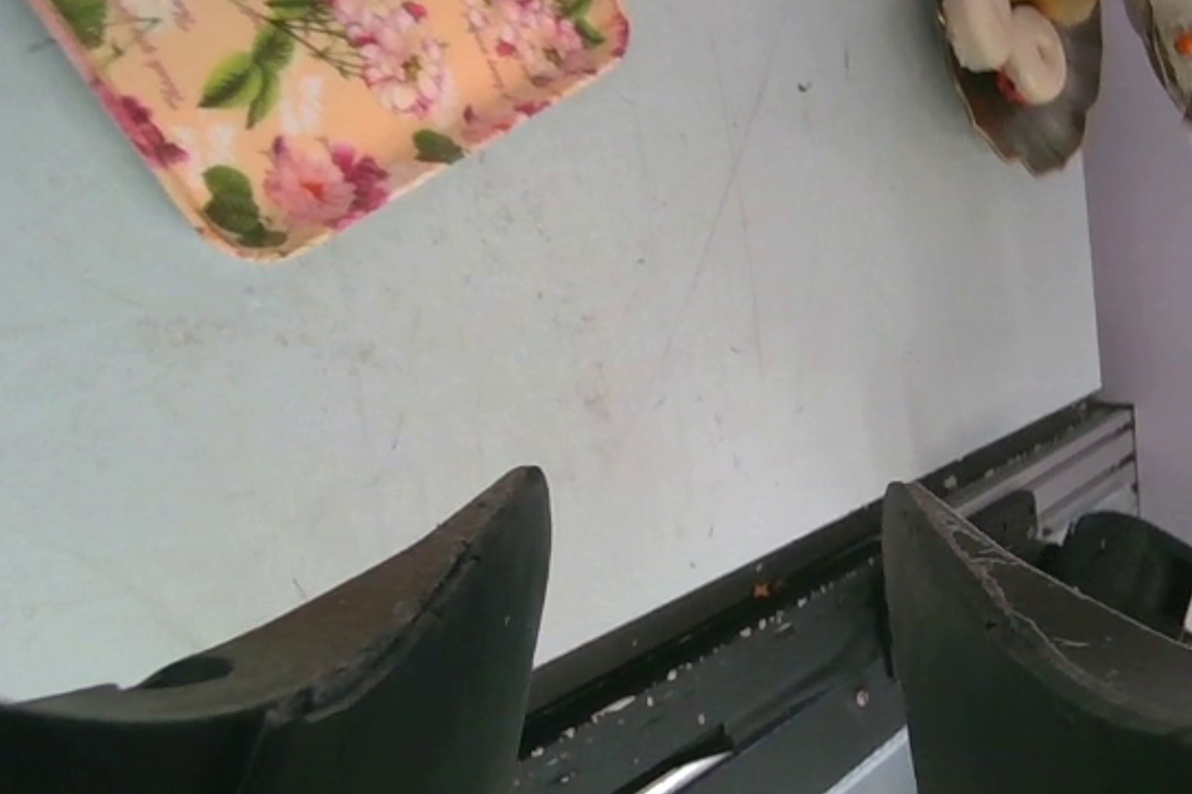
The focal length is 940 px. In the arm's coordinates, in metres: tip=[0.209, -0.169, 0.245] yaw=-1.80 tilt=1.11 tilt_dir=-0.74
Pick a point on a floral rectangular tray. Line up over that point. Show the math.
Floral rectangular tray: pixel (318, 16)
Spot straight below the gripper: (224, 443)
Offset right in the image ≈ 0.028 m
Offset up in the image ≈ 0.153 m
Image right, in the arm's axes = (cos(yaw), sin(yaw)) = (cos(-1.80), sin(-1.80)) = (-0.227, -0.974)
Image up, in the arm's axes = (-sin(yaw), cos(yaw)) = (0.974, -0.227)
Move = offset right × image right + offset up × image up = 0.028 × (-0.227, -0.974) + 0.153 × (0.974, -0.227) = (0.143, -0.062) m
Goal = tip + move = (0.209, -0.169) + (0.143, -0.062) = (0.352, -0.231) m
Distance to move = √(0.143² + (-0.062)²) = 0.156 m
Lined up to begin with (within 0.02 m)? 0.156 ≥ 0.02, so no
